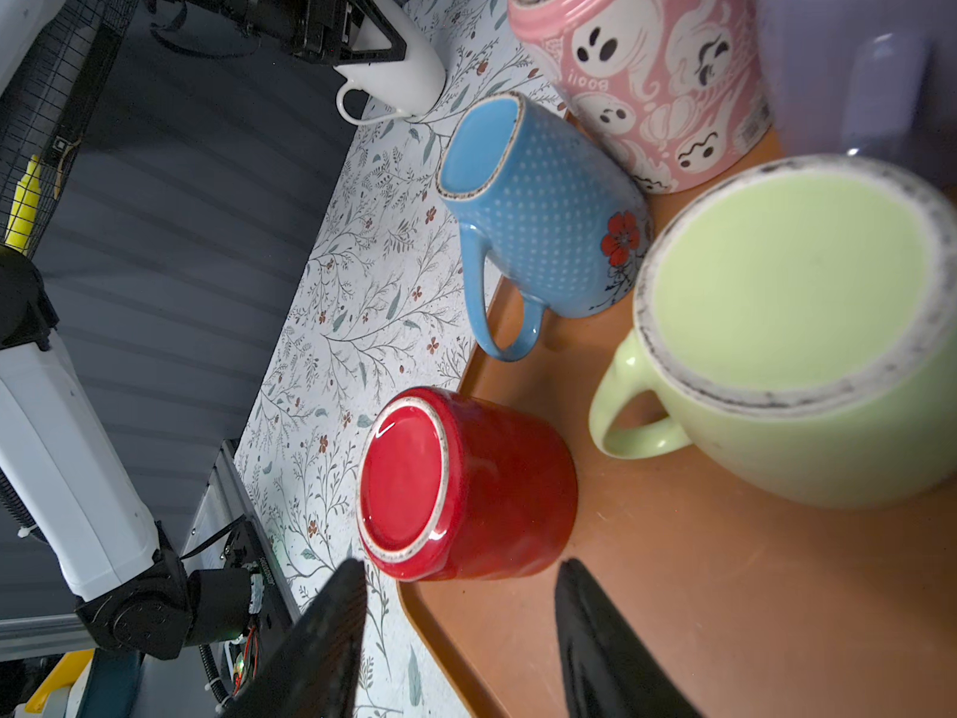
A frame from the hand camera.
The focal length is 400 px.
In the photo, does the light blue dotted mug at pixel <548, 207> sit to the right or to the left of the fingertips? Right
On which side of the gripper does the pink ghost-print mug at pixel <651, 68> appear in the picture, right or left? Right
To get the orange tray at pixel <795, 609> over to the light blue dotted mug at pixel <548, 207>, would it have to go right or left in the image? Left
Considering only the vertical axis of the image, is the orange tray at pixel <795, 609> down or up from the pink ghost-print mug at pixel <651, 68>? Down
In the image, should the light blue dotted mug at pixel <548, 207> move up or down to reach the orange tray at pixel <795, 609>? Down
